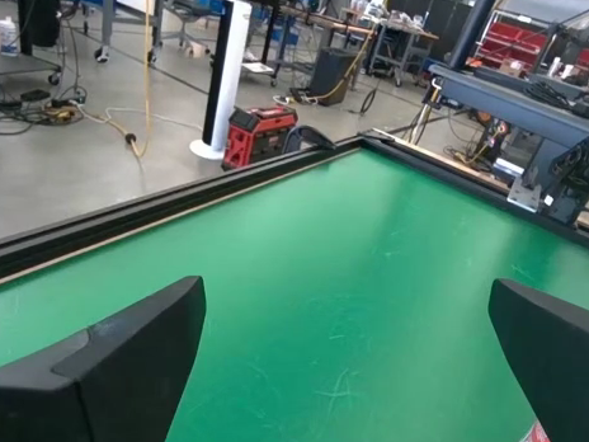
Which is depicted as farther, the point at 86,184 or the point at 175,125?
the point at 175,125

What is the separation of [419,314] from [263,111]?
2173mm

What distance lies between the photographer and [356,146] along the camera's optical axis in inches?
29.99

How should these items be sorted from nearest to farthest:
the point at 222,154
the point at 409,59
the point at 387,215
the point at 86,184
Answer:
1. the point at 387,215
2. the point at 86,184
3. the point at 222,154
4. the point at 409,59

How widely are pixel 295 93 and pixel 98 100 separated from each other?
180.7cm

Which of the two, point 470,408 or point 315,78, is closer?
point 470,408

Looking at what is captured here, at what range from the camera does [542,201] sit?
67.6 cm

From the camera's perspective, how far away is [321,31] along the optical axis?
4.98m

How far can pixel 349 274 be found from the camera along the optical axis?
0.41 meters

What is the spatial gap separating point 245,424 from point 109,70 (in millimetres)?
3848

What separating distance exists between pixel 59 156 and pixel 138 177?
0.41 metres

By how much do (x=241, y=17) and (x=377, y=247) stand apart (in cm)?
218.0

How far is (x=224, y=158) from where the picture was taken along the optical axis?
98.13 inches

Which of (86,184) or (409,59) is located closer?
(86,184)

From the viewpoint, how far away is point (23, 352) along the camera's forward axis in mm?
259

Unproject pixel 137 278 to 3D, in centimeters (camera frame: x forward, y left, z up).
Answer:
(33.7, 12.6, -4.7)

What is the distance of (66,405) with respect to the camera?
0.06 metres

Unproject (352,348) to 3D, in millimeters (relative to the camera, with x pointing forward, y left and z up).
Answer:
(326, -46, -102)

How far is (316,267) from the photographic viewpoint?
410 millimetres

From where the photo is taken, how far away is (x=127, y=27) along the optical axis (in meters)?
4.37

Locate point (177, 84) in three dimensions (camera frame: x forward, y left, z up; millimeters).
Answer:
(3651, 1027, 1197)

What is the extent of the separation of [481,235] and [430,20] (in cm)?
512.1

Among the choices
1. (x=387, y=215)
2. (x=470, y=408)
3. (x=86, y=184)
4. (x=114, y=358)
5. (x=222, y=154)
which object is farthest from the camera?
(x=222, y=154)
